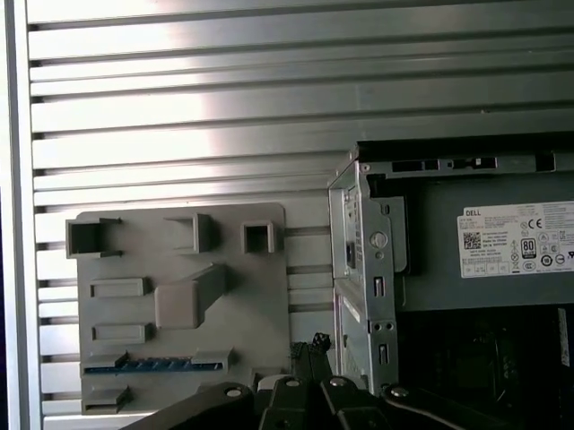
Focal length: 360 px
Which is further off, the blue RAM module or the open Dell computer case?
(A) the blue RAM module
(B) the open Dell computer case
(A)

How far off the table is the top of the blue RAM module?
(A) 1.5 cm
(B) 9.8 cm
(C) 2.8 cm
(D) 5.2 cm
(C)

